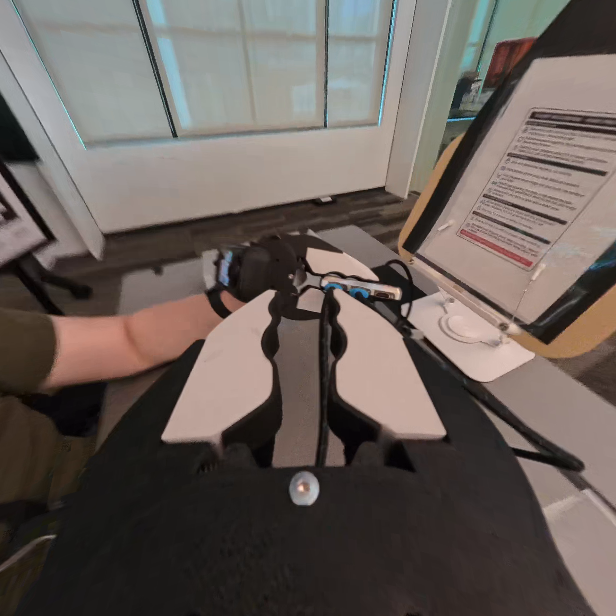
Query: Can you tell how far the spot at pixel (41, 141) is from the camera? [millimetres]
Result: Close to 1898 millimetres.
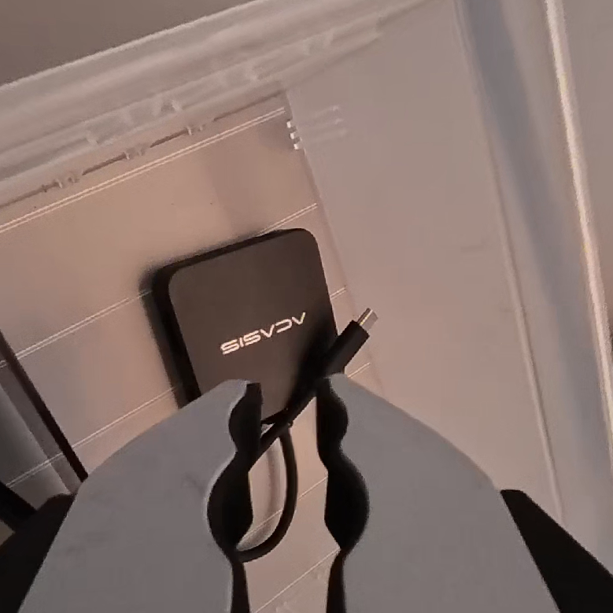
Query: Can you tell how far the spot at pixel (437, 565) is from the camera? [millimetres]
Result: Close to 78 millimetres.
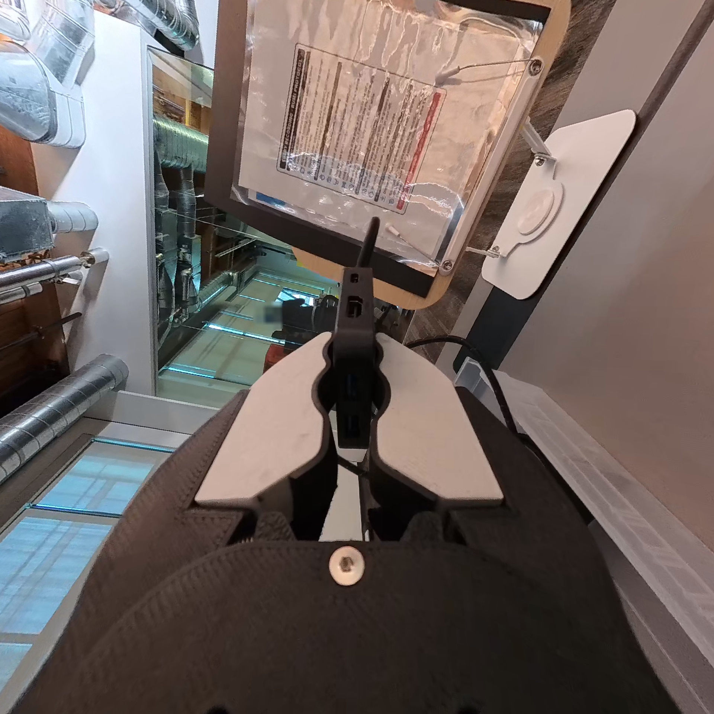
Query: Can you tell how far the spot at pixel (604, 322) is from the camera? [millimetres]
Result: Close to 305 millimetres.
